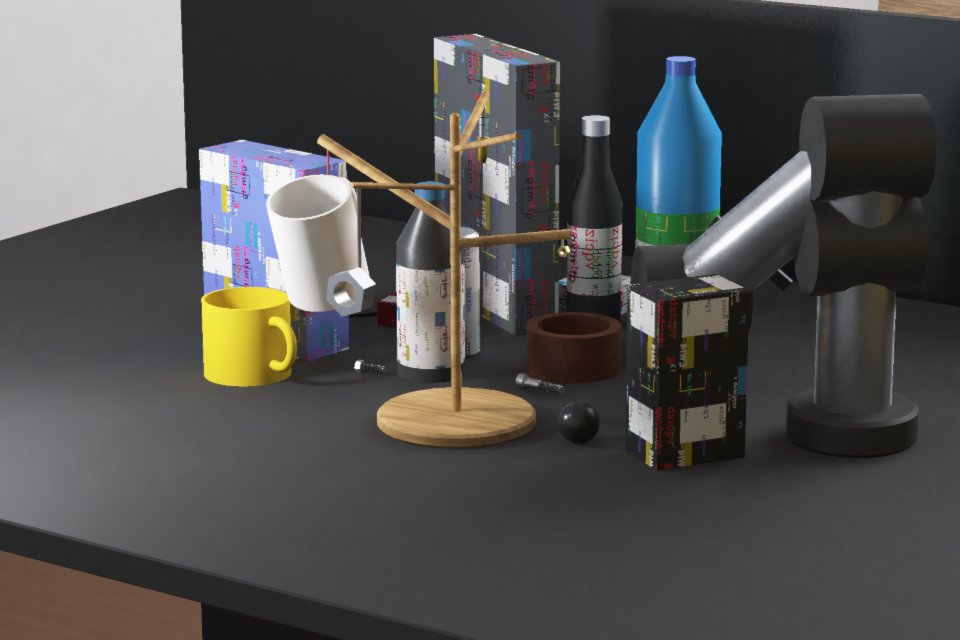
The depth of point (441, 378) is 2.6 m.
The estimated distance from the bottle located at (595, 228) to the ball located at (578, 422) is 0.4 m.
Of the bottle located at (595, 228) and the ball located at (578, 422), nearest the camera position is the ball.
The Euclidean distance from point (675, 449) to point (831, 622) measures 0.4 m.
